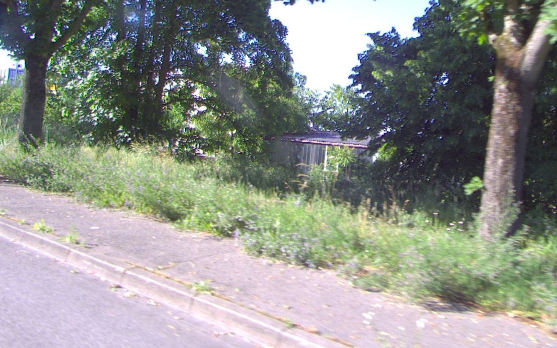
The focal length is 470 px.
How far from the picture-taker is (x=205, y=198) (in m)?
6.81

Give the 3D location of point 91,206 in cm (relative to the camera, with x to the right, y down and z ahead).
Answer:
(-303, 50, 826)

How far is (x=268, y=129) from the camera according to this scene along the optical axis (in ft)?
55.0

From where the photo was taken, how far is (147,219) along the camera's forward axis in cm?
753

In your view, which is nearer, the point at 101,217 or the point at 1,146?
the point at 101,217

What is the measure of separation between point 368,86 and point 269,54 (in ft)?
12.9

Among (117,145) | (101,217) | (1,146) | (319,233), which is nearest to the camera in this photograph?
(319,233)

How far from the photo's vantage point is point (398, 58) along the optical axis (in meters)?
14.8

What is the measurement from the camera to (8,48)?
12.4 meters

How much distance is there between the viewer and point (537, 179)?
11743mm

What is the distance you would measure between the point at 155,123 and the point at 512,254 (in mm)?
14197

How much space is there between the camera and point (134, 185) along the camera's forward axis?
766 centimetres

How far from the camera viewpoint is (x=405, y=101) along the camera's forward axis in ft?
38.5

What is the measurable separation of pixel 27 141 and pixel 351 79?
31.9 ft

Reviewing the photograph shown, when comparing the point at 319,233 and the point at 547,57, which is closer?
the point at 547,57

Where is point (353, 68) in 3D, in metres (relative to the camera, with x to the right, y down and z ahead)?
(2.64, -3.55, 16.25)

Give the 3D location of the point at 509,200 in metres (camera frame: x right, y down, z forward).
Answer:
(2.83, 0.32, 5.49)

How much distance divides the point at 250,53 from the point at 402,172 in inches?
239

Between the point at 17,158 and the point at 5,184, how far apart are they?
205cm

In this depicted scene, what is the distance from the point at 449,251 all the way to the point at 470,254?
0.36 meters

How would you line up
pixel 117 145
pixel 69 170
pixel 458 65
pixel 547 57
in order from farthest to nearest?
pixel 117 145, pixel 458 65, pixel 69 170, pixel 547 57

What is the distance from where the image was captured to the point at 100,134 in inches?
673

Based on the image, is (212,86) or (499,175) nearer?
(499,175)
